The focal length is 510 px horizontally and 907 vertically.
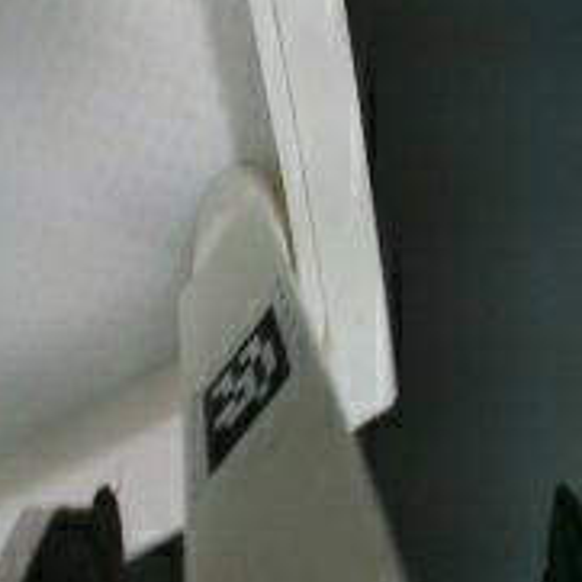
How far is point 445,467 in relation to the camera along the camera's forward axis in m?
0.241

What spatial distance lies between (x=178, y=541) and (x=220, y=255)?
0.339 ft

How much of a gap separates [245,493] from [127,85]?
116mm

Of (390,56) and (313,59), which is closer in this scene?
(313,59)

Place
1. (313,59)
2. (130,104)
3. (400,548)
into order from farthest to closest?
(400,548) → (130,104) → (313,59)

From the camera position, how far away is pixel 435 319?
0.727ft

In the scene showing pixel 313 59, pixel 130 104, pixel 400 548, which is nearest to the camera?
pixel 313 59

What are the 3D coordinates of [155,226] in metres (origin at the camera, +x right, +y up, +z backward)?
(-0.051, 0.014, -0.193)

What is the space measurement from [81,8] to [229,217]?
0.211 feet

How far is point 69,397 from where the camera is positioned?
204 millimetres

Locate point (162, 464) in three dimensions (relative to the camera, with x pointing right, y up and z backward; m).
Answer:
(-0.047, -0.036, -0.189)

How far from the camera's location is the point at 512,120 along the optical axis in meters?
0.205

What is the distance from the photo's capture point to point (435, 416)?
0.766 feet

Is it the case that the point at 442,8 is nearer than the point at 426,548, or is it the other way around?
the point at 442,8

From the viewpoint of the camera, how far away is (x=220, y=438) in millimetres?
109

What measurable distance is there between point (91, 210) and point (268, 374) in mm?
106

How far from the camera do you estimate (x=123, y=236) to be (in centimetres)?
19.3

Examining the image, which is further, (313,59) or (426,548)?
(426,548)

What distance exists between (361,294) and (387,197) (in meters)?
0.034

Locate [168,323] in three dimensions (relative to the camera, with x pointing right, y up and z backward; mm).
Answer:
(-48, -7, -203)

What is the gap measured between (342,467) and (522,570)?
0.217 meters

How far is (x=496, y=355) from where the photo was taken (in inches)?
9.05

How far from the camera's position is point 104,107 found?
18.1 cm
